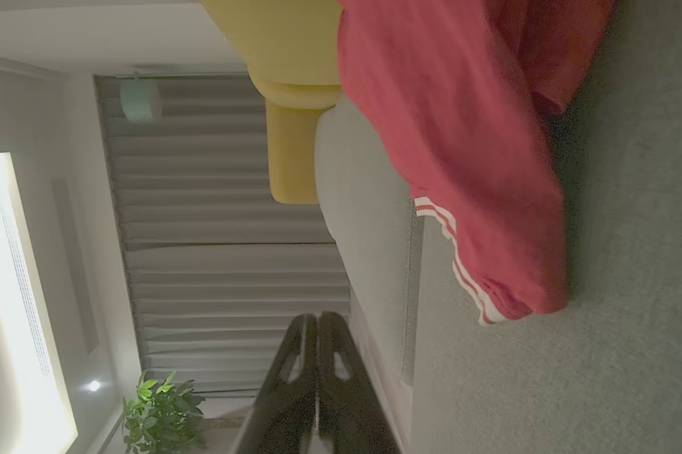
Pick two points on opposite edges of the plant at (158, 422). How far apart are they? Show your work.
True span ≈ 72.3 cm
Edges: (125, 448), (195, 395)
Span in the image = sqrt((195 - 125)^2 + (448 - 395)^2) = 88 px
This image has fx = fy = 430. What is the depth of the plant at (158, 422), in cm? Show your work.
Depth = focal length * true span / span in the image = 430 * 72.3 / 88 = 353.3 cm
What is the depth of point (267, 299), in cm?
420.7
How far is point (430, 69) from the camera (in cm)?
18.3
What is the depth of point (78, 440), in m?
3.740
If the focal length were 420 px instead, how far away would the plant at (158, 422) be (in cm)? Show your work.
Depth = focal length * true span / span in the image = 420 * 72.3 / 88 = 345.1 cm
